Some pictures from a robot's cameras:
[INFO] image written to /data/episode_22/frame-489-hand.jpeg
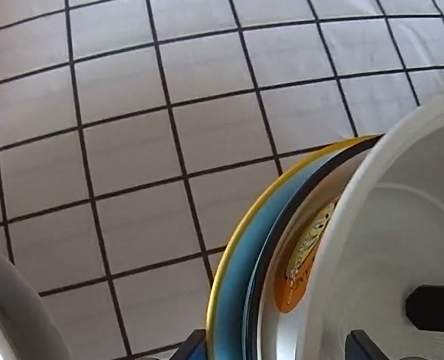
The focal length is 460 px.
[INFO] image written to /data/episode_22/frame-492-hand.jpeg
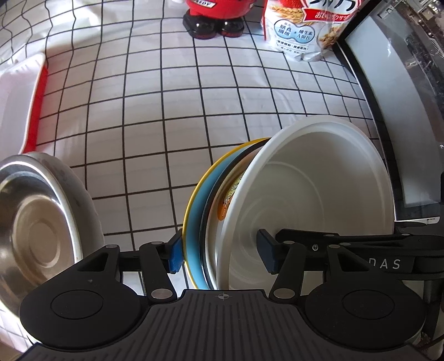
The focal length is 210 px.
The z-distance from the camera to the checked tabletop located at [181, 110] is 22.9 centimetres.
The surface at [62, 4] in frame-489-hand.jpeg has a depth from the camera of 24.9 centimetres.
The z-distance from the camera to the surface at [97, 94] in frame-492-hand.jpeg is 21.0 centimetres.
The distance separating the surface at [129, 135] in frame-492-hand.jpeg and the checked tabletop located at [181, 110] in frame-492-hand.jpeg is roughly 6.5 centimetres.
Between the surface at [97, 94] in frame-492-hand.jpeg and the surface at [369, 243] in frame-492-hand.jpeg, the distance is 30.8 centimetres.
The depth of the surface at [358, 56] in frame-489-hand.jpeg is 25.9 centimetres.
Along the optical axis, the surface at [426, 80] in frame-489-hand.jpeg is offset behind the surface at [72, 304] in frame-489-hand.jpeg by 5.3 centimetres.
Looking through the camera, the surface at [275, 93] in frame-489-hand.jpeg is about 24.6 centimetres away.
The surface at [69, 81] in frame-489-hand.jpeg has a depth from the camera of 23.7 centimetres.
